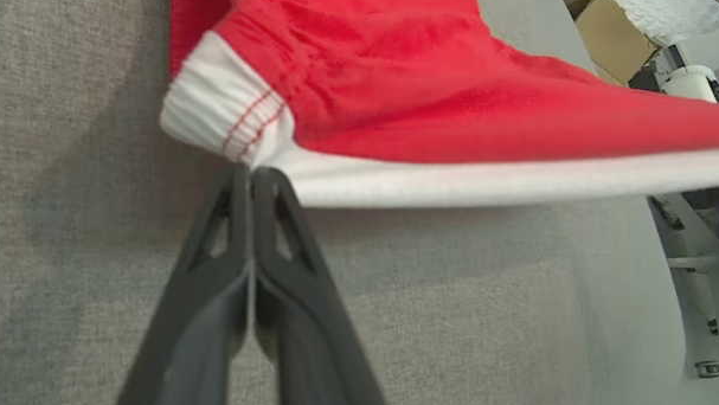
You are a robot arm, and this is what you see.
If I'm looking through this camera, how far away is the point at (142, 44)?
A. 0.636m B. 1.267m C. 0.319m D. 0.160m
D
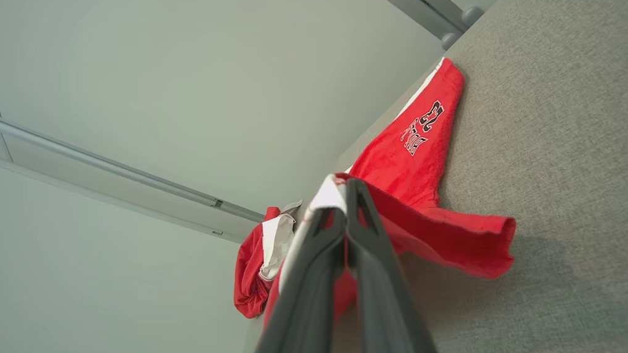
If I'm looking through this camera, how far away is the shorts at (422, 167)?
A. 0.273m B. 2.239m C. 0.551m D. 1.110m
A
